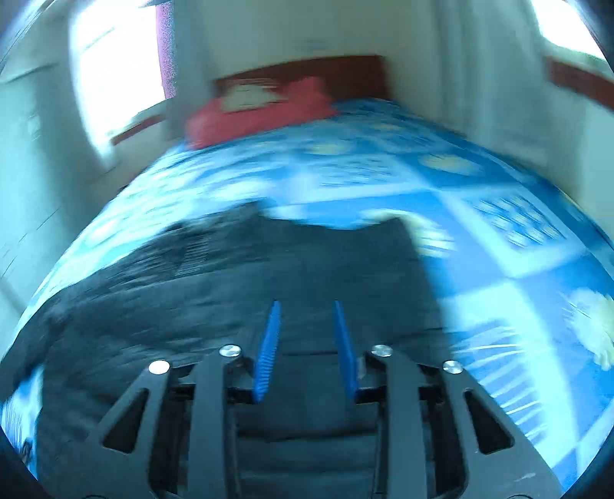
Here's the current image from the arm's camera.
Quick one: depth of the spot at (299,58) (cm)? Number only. 116.5
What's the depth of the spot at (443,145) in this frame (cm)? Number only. 54.9
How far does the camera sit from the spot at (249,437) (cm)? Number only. 12.7
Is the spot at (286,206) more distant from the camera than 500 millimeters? no
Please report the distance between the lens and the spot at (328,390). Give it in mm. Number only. 152
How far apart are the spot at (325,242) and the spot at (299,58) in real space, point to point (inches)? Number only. 59.3
